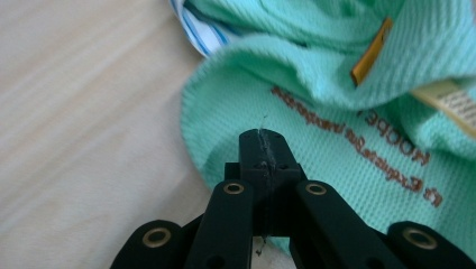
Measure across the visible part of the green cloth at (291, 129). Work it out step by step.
True size ≈ 11.3 cm
Opposite edges: (182, 129), (458, 129)
Size in the image = 458 - 182 = 276 px
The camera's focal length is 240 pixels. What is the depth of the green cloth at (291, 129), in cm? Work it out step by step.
Depth = focal length × true size / size in the image = 240 × 11.3 / 276 = 9.8 cm
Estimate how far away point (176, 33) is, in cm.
13.4
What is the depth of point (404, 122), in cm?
10.1
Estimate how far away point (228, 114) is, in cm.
10.3
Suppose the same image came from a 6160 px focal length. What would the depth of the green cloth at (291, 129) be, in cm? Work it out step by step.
Depth = focal length × true size / size in the image = 6160 × 11.3 / 276 = 252.2 cm
